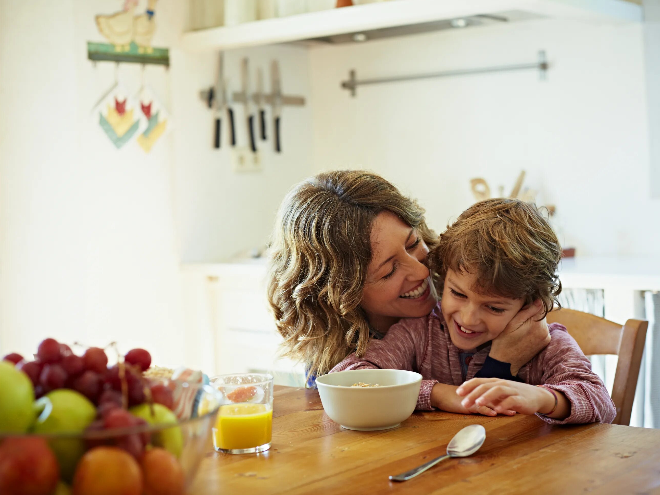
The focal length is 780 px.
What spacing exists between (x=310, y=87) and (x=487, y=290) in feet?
7.64

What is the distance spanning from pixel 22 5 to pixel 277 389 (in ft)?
5.79

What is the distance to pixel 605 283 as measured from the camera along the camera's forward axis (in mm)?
2128

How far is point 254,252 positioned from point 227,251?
0.47 feet

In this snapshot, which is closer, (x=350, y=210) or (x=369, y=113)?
(x=350, y=210)

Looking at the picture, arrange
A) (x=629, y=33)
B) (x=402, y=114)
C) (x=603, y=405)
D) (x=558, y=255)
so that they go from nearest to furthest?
(x=603, y=405), (x=558, y=255), (x=629, y=33), (x=402, y=114)

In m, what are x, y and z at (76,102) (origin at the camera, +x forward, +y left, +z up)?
(2.61, 0.84, 0.48)

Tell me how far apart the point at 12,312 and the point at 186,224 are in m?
0.71

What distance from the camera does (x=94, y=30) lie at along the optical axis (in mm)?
2662

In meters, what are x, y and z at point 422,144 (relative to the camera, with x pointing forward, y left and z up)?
(3.14, -0.37, 0.41)

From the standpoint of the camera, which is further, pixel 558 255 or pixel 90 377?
pixel 558 255

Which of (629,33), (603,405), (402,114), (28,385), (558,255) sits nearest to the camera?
(28,385)

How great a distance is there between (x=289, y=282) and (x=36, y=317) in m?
1.43

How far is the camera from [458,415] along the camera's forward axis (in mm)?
1143

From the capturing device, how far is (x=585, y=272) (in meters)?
2.17

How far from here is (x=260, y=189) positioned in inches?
127

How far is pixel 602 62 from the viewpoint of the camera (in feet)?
8.72

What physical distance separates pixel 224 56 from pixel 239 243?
742 mm

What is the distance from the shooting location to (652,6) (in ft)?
8.41

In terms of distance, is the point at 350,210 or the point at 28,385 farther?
the point at 350,210

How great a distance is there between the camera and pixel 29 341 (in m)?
2.55

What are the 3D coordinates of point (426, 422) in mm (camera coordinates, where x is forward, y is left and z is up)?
(1108, -137, -249)

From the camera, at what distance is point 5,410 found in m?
0.64
